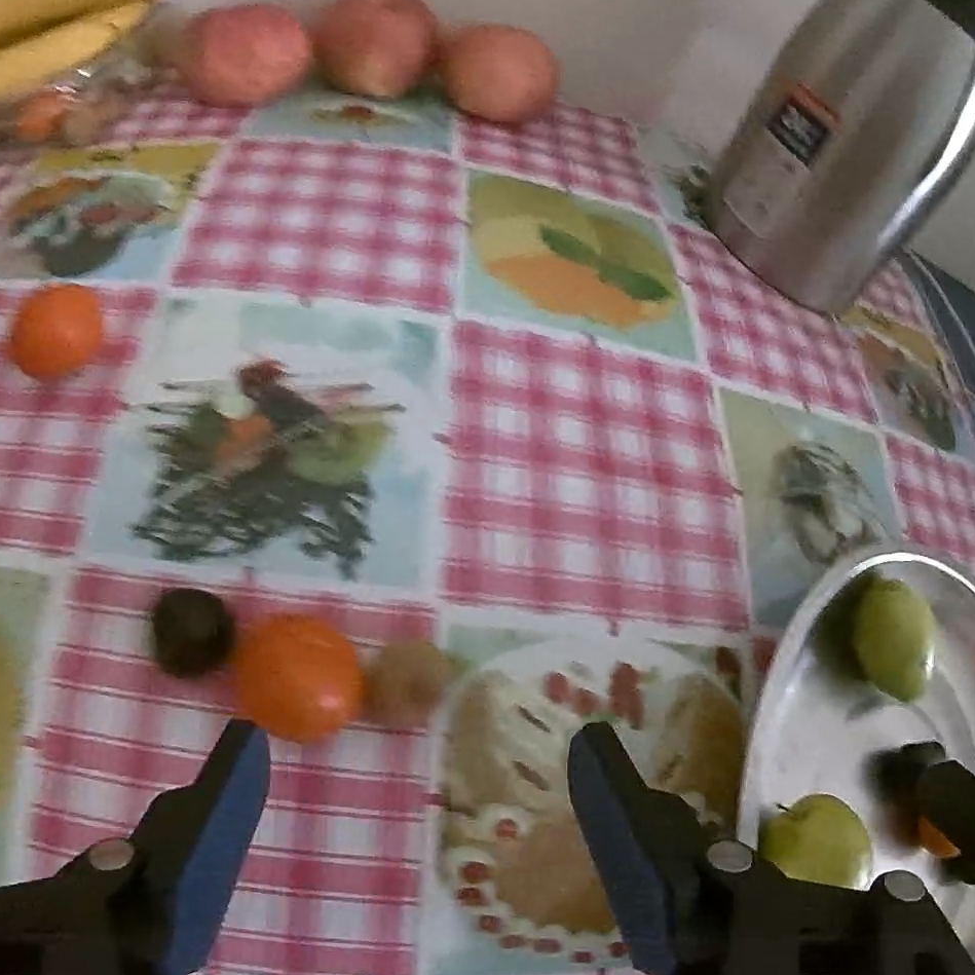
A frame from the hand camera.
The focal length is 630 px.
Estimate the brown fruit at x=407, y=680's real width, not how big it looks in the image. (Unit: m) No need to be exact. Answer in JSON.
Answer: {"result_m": 0.02}
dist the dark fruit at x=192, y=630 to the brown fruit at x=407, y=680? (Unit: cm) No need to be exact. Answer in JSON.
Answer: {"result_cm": 6}
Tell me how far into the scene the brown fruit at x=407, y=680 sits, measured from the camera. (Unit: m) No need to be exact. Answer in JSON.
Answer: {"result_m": 0.17}
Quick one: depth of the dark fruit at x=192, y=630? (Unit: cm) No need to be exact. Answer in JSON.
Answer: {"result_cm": 17}
